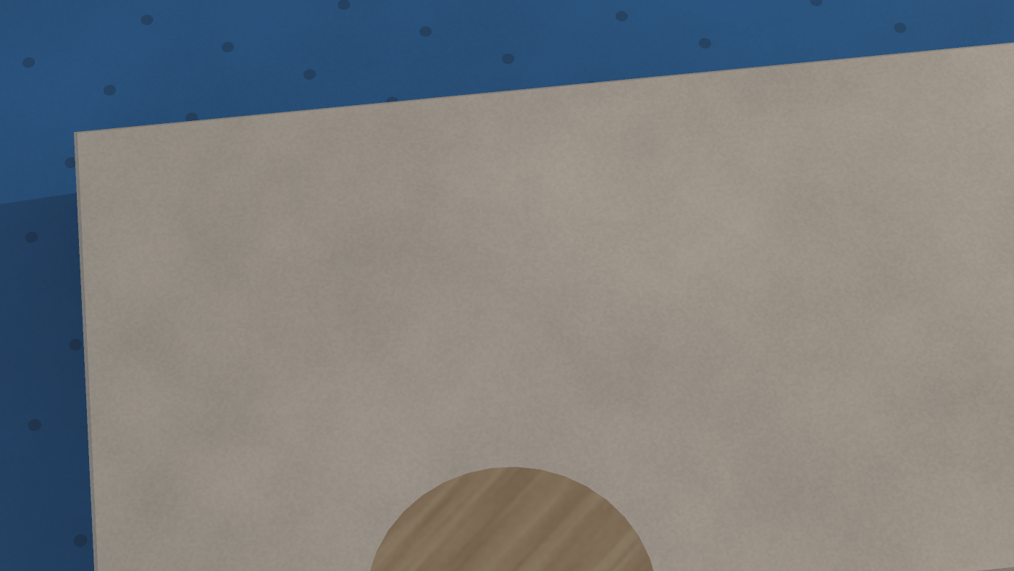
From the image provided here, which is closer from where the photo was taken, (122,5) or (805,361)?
(805,361)

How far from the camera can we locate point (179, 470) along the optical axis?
1.622 ft

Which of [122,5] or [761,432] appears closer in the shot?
[761,432]

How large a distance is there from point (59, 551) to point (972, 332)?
0.607ft

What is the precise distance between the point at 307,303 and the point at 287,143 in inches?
1.44

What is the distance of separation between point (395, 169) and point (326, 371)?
0.05 metres

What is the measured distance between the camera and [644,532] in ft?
1.61

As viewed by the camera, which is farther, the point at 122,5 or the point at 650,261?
the point at 122,5

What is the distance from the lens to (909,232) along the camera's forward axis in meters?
0.52

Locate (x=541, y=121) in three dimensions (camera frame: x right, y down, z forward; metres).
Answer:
(0.007, -0.034, 0.531)

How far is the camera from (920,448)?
49.8 centimetres

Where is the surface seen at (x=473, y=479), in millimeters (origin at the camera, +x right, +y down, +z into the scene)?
(-4, 20, 271)

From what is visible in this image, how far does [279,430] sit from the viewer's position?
0.50m

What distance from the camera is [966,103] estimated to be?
0.53 metres

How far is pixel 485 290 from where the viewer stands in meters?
0.51

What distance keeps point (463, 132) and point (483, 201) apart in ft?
0.05

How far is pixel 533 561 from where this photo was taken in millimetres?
267

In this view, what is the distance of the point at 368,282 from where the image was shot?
51.3 centimetres

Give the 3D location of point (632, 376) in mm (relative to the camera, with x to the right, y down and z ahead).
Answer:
(24, 18, 504)

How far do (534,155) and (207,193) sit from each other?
0.218ft

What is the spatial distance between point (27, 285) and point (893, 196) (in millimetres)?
180
